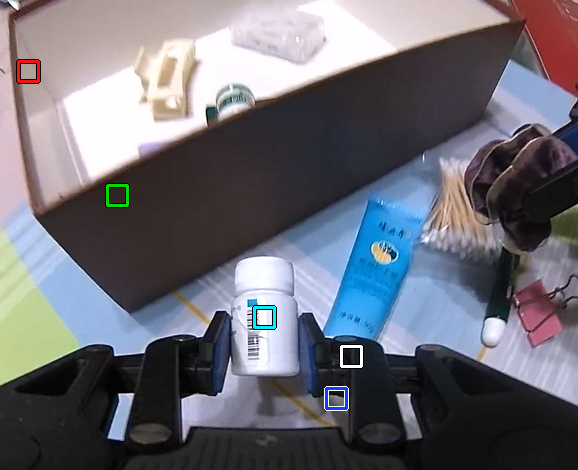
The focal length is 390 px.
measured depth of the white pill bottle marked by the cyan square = 0.143 m
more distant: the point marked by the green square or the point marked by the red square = The point marked by the red square
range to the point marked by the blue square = 0.214 m
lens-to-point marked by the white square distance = 0.099 m
